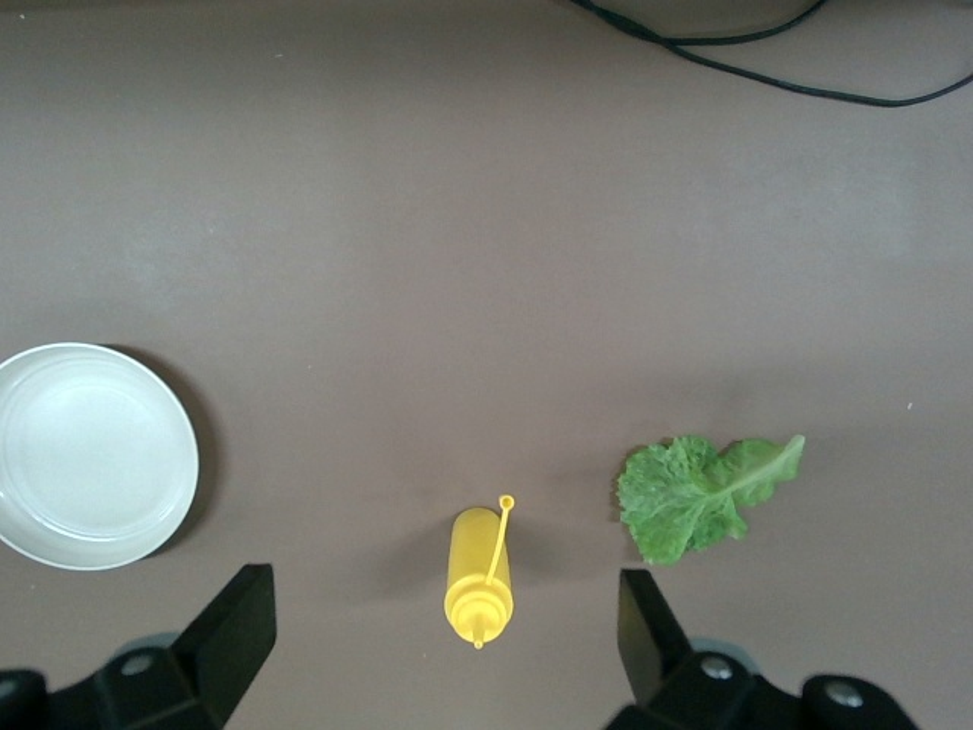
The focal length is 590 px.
Query: In the approach direction, what's the distance between the fingertips and the lettuce leaf, in cm? Tell me briefly.
Result: Something like 35.4 cm.
Query: In the approach direction, what's the distance between the fingertips and the yellow squeeze bottle, in cm? Tell me briefly.
Result: Something like 22.2 cm.
Query: Vertical offset of the yellow squeeze bottle w.r.t. gripper axis, end-effector frame. I need it in cm. Tell me briefly.
Result: Just 12.6 cm down.
Query: Side of the lettuce leaf with respect to the end effector: left or right? Tell me briefly.
Result: It's right for the lettuce leaf.
